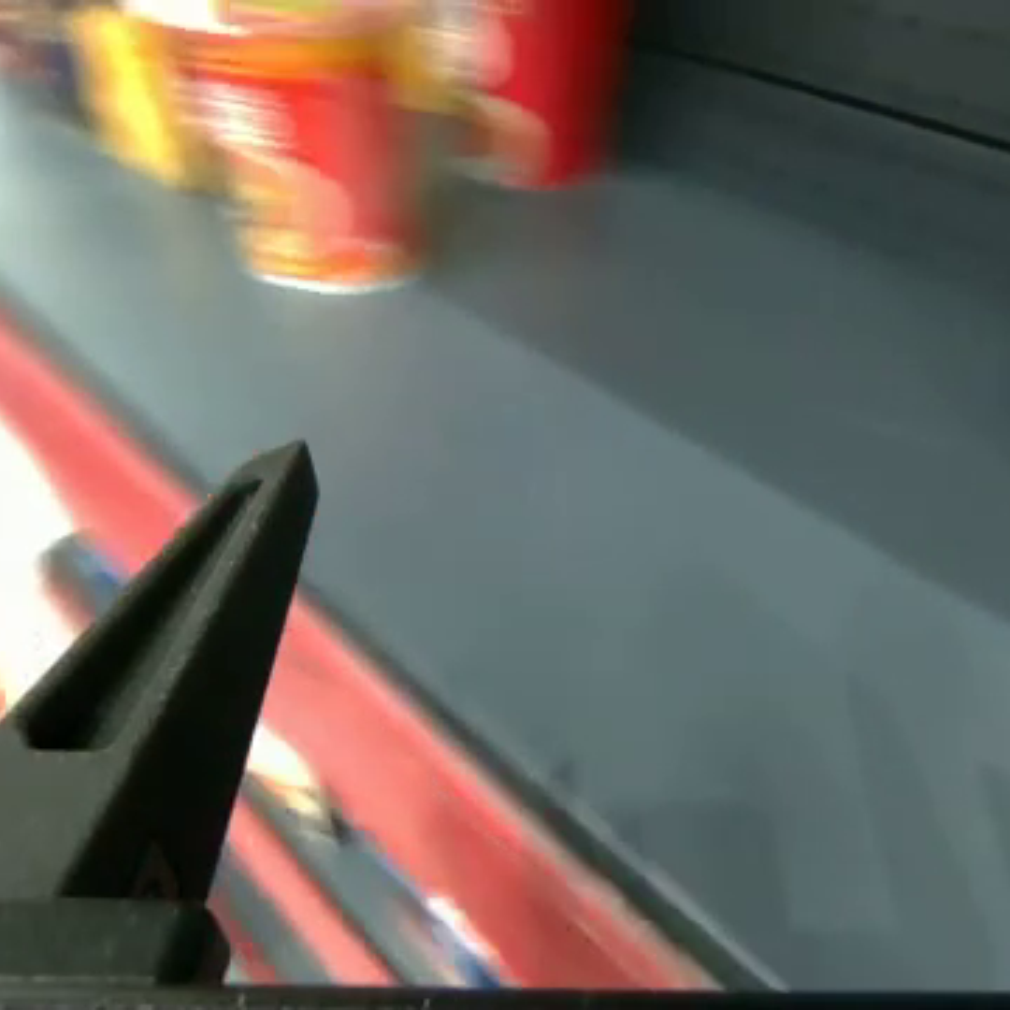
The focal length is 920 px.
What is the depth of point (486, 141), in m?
0.45
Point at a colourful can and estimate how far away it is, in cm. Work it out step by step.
Location: (304, 116)
Opposite edges: (226, 165), (408, 151)
Size in pixels = sqrt((408 - 226)^2 + (165 - 151)^2) = 183 px
Actual size ≈ 7.4 cm
Distance from the camera = focal length * actual size / size in pixels = 920 * 7.4 / 183 = 37.2 cm
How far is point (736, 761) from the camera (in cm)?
23.3
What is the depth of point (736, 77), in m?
0.44
